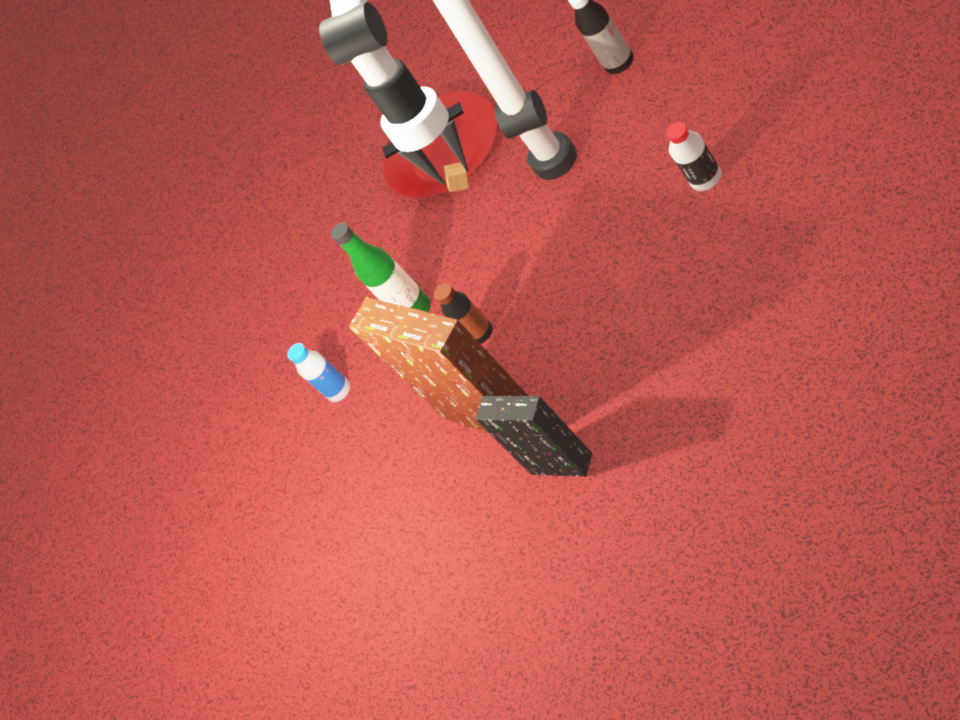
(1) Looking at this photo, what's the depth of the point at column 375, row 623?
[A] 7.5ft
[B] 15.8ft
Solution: A
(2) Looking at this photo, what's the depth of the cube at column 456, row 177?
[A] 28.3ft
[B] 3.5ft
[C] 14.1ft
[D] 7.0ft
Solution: D
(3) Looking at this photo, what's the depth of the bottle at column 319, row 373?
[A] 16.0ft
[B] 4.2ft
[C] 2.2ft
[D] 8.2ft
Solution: D
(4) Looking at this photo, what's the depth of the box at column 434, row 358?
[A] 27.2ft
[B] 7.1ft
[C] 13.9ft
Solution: B
